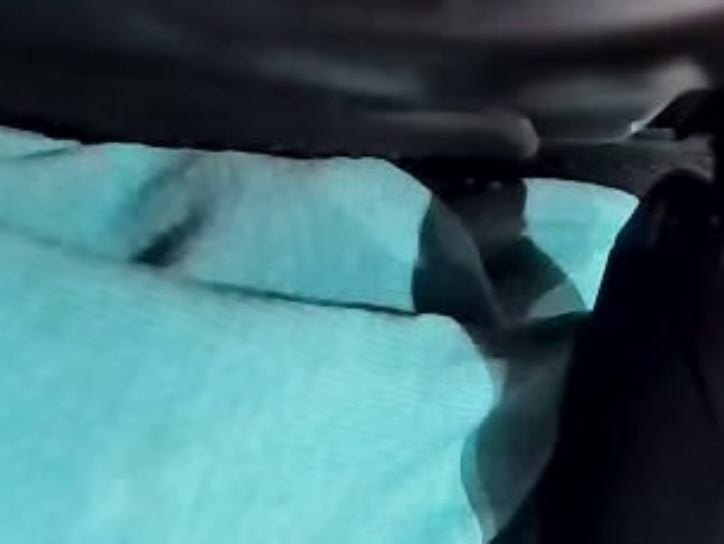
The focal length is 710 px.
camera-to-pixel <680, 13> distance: 4.2 centimeters
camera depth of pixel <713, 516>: 4.6 centimeters
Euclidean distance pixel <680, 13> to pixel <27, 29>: 4.0 centimeters
